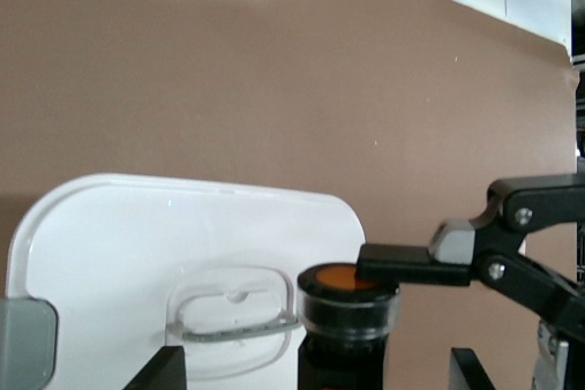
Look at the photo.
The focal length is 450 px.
Rotate this picture by 180°. Which side is the orange switch at [344, 329] on relative to the recessed lid handle at [234, 312], left or right?
left
Nudging the recessed lid handle at [234, 312] sideways with fingers on its right side in the camera's view: toward the gripper or away from the gripper?
away from the gripper
